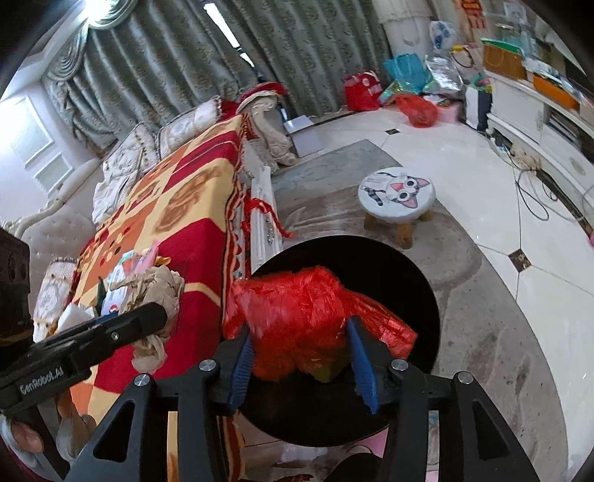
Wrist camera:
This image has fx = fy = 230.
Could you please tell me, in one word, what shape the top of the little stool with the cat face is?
Round

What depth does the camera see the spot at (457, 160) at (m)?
0.886

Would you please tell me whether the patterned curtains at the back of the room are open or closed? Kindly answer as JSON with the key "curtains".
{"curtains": "closed"}

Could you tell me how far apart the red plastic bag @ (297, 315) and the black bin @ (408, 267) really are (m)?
0.129

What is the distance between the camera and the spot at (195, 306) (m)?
0.239

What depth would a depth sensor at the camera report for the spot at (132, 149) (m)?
1.423

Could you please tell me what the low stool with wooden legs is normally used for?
It is normally used for sitting on.

